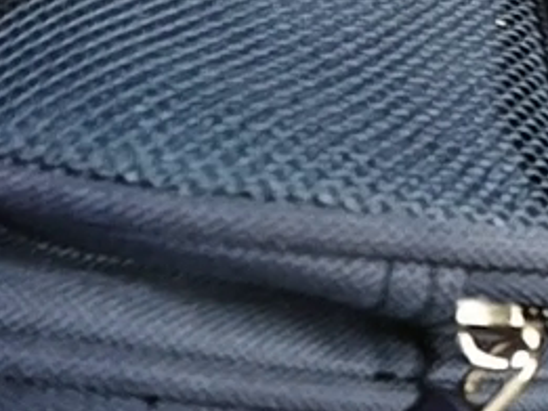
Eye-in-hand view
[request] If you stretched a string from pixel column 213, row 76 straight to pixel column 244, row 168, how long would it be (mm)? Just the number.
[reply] 11
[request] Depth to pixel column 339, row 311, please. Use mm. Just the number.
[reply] 74
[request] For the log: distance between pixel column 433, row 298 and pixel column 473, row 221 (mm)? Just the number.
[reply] 9
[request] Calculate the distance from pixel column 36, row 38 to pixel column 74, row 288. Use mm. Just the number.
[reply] 27
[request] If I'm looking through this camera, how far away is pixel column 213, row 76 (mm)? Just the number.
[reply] 73
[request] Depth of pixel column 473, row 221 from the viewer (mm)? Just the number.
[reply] 72
